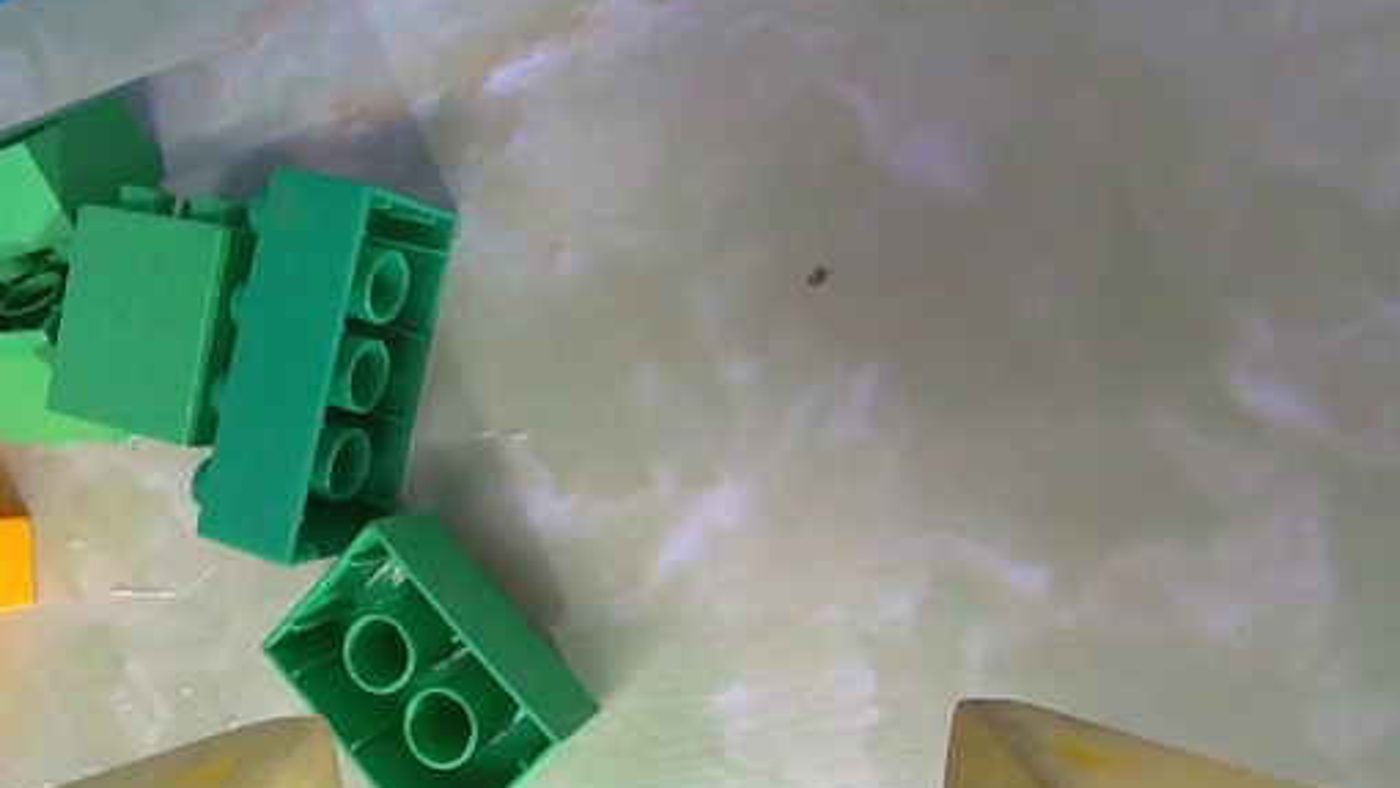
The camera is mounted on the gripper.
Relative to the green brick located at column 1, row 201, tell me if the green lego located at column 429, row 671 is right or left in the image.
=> right
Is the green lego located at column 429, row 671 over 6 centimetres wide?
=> no
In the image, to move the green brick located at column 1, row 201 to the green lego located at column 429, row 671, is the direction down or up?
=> down
